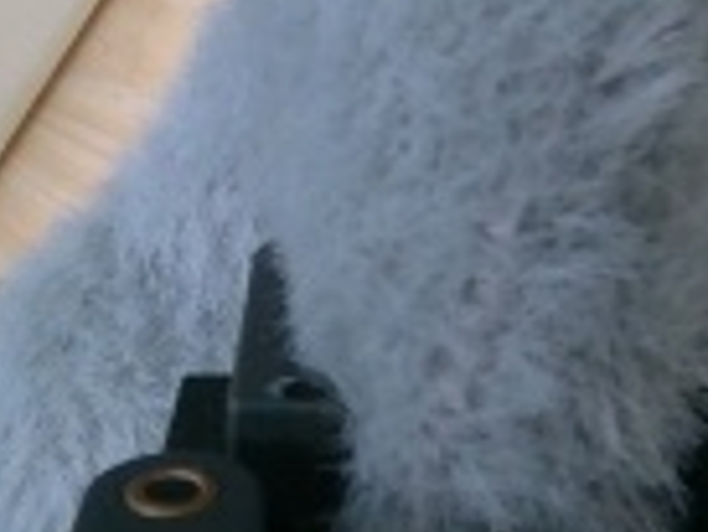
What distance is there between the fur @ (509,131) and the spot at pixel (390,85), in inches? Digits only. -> 0.4
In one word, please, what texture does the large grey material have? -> Fluffy
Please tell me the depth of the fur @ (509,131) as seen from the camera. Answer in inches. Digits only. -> 3.0
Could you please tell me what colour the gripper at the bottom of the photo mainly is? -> Mostly black
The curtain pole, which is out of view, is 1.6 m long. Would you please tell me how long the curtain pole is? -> 1.6 m
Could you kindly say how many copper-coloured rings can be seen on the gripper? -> There is one copper-coloured ring.
